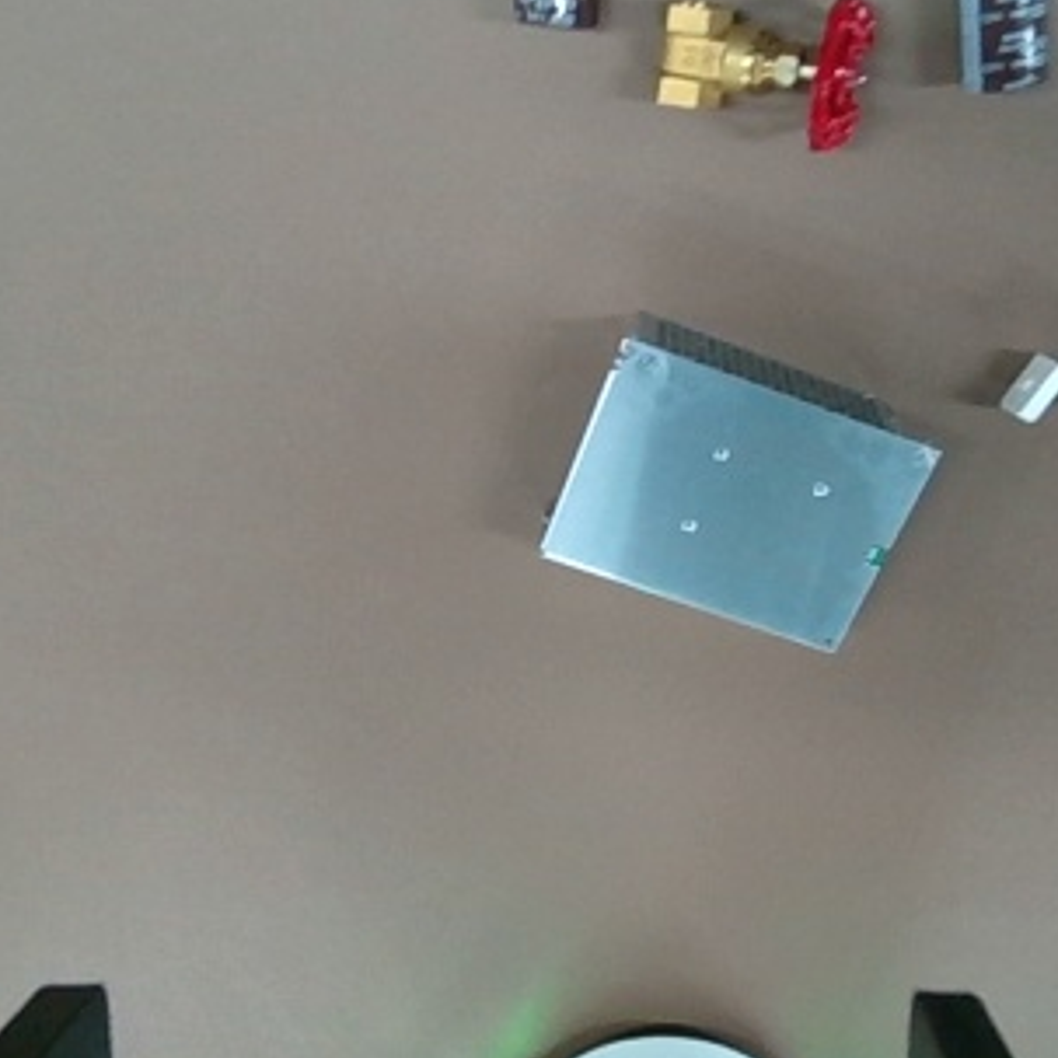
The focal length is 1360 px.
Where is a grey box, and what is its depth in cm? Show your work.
Pixel: (741, 487)
Opposite edges: (587, 431), (891, 545)
Apparent span = sqrt((891 - 587)^2 + (545 - 431)^2) = 325 px
Actual span ≈ 12.9 cm
Depth = focal length * actual span / apparent span = 1360 * 12.9 / 325 = 54.0 cm
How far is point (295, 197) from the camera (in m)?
0.52
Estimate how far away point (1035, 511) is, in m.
0.57
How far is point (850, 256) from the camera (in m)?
0.53
